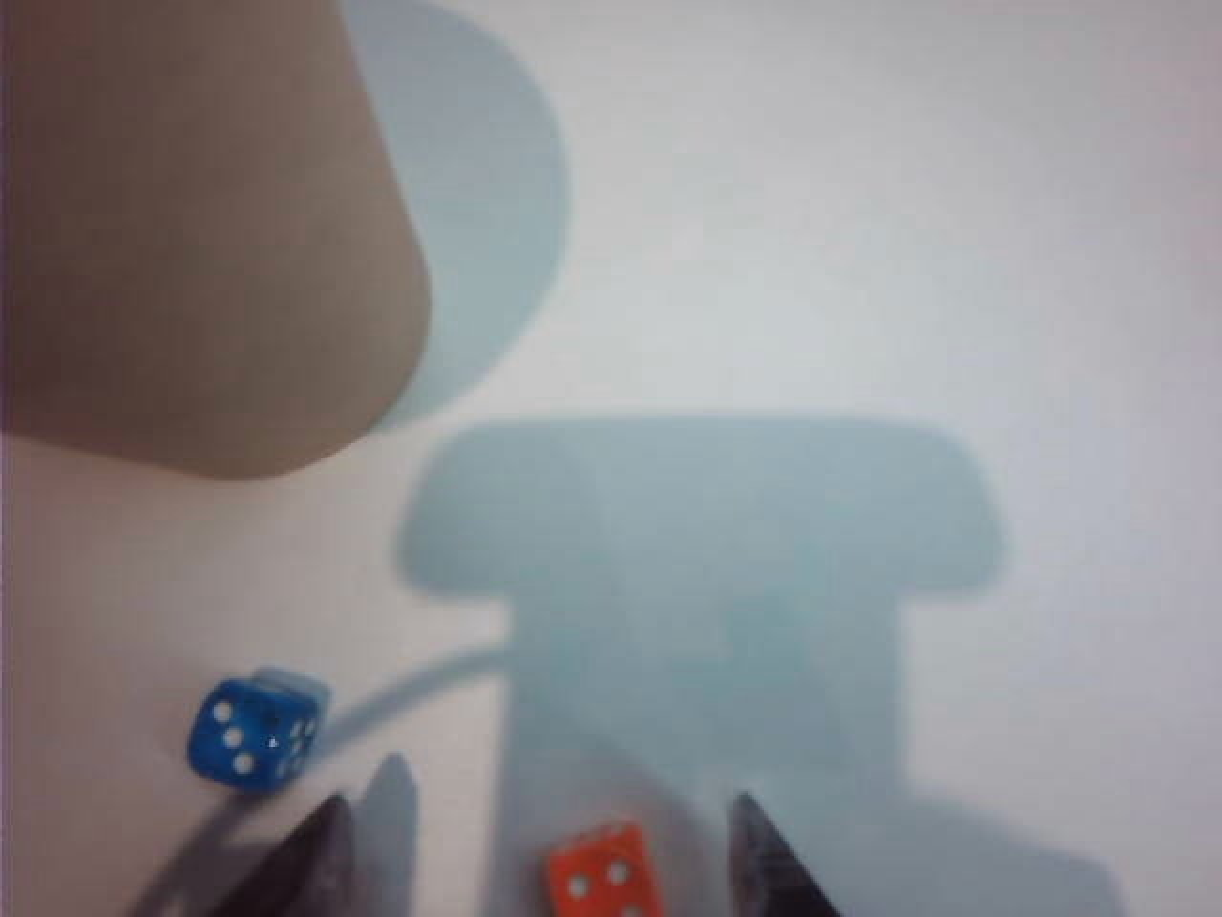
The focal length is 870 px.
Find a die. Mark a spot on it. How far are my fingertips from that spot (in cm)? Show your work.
Where the fingertips would meet: at (540, 794), depth ≈ 9.6 cm
Die: at (256, 726), depth ≈ 11.2 cm
Forward = object depth - fingertip depth = 11.2 - 9.6 = 1.6 cm
Right of the fingertips ≈ -3.8 cm
Down from the fingertips ≈ -0.2 cm
Distance = √(forward² + right² + down²) = √(1.6² + (-3.8)² + (-0.2)²) = 4.1 cm
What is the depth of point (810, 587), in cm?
12.4
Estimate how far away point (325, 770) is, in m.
0.120
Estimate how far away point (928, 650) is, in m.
0.121
